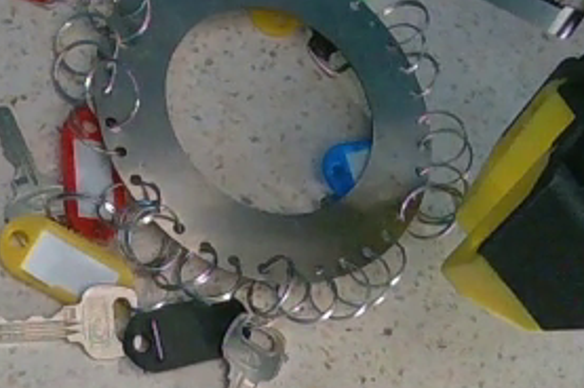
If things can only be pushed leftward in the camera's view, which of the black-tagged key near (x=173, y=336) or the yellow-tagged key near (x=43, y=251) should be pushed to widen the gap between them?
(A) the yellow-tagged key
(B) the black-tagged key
(A) the yellow-tagged key
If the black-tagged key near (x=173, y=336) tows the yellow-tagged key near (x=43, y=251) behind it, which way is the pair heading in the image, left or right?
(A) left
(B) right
(B) right
